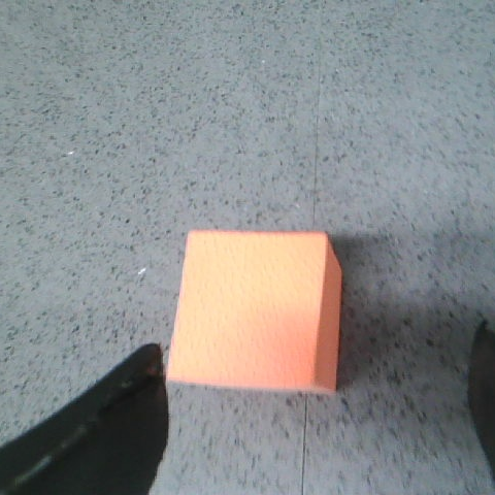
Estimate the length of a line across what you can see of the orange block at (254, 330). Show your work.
True size: about 6.2 cm
Opposite edges: (251, 386), (260, 232)
Size in the image = sqrt((260 - 251)^2 + (386 - 232)^2) = 154 px
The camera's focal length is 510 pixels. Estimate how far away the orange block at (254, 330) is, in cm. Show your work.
Depth = focal length * true size / size in the image = 510 * 6.2 / 154 = 20.5 cm
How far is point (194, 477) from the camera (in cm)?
24.3
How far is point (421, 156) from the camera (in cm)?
28.3
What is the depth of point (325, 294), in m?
0.209
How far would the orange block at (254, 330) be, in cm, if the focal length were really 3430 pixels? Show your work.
Depth = focal length * true size / size in the image = 3430 * 6.2 / 154 = 138.1 cm
